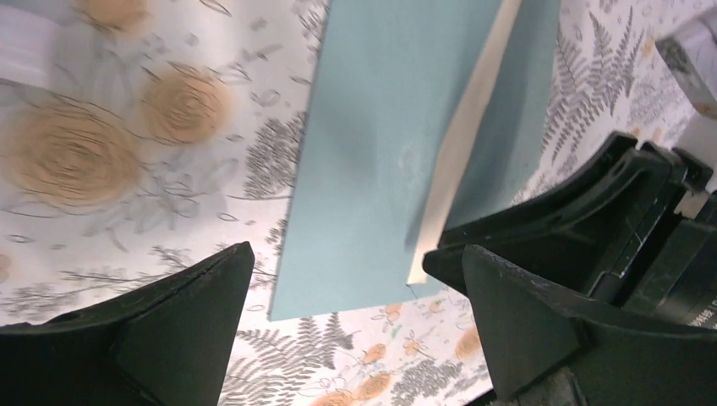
Input: how far is the teal envelope in front of gripper along the direction its pointing
A. 29.2 centimetres
B. 19.4 centimetres
C. 8.6 centimetres
D. 12.9 centimetres
Output: C
Input: left/right distance from the fingertips to the teal envelope
A. right 2.2 centimetres
B. left 2.2 centimetres
Output: A
